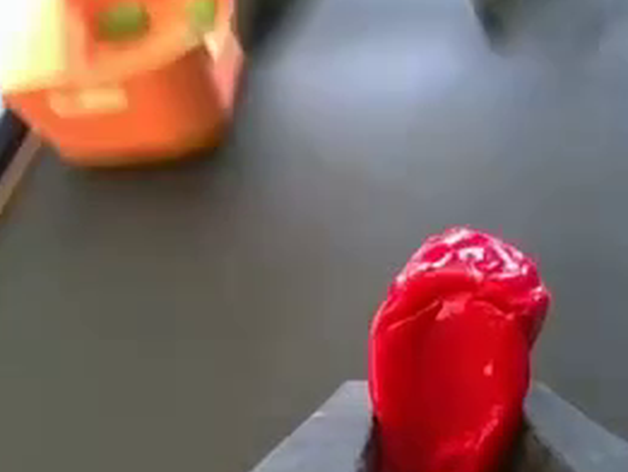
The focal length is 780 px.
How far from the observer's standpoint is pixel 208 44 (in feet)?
1.515

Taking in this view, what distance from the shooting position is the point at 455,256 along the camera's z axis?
0.087 m

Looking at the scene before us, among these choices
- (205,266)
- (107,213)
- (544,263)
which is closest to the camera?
(544,263)

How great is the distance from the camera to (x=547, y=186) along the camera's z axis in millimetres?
402

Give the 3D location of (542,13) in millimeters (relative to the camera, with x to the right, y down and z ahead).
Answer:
(146, -141, 493)

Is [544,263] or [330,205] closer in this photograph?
[544,263]

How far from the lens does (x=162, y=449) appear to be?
36.9cm

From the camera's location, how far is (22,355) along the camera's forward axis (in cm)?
43.5

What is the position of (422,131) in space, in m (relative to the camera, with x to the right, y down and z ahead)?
(0.064, -0.061, 0.457)

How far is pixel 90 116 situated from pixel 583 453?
43.5cm

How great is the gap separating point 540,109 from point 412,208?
0.097 metres

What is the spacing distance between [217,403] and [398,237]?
12.6cm

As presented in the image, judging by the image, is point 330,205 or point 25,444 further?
point 330,205

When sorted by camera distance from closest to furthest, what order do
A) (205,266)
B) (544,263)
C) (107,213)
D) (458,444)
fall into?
1. (458,444)
2. (544,263)
3. (205,266)
4. (107,213)

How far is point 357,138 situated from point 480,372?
39.2 cm

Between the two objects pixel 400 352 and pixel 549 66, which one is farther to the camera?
pixel 549 66

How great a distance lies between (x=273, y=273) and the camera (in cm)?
42.0

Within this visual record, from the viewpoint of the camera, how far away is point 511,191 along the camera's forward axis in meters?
0.407

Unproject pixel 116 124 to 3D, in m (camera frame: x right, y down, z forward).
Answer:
(-0.115, -0.065, 0.476)

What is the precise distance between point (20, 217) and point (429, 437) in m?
0.473

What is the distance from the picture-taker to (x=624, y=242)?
36.6cm

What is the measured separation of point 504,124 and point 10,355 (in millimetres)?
303

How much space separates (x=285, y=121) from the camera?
497 millimetres
